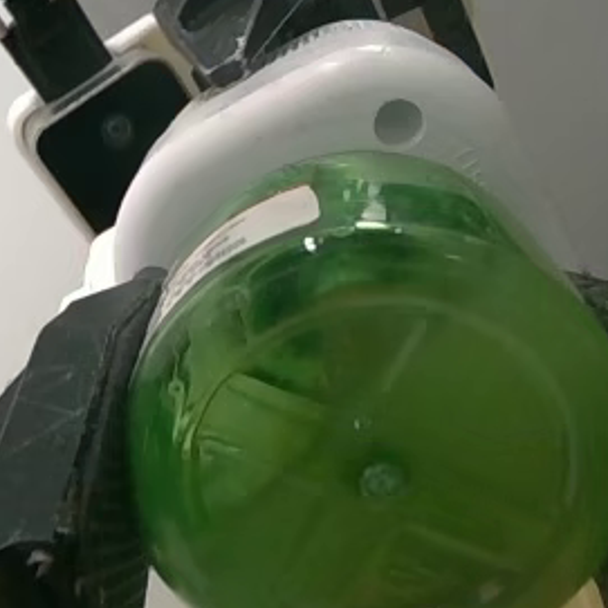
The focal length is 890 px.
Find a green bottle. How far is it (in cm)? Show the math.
Location: (384, 411)
Edges: (169, 581), (562, 275)
Size in the image = √((562 - 169)² + (581 - 275)²) = 498 px
Physical size ≈ 4.1 cm
Distance from the camera = focal length × physical size / size in the image = 890 × 4.1 / 498 = 7.3 cm
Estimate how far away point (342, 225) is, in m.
0.071
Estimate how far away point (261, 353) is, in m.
0.068
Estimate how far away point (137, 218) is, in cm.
11.2
